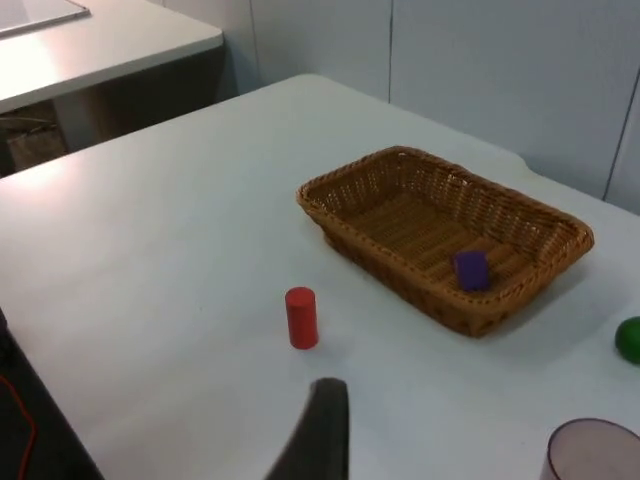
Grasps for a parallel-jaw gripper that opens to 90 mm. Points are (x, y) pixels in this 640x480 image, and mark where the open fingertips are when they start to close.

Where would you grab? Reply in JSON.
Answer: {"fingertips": [[276, 321], [327, 317]]}

